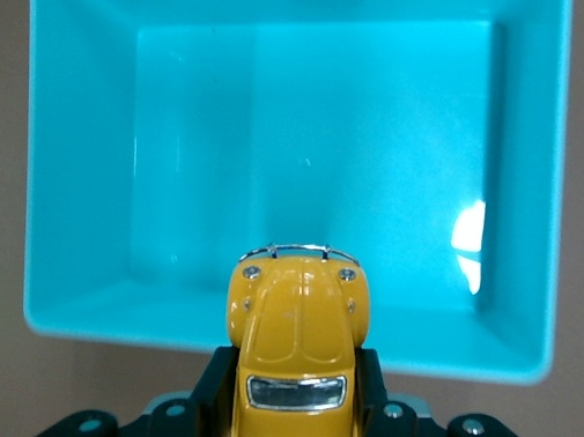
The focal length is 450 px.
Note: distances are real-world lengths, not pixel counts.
Going straight from the spot at pixel (148,210) to the spot at pixel (259,28) covers 18cm.
Going straight from the spot at pixel (384,195) to the spot at pixel (132,390) covers 28cm.
Going straight from the spot at pixel (331,309) to the spot at pixel (239,428) covers 4cm.
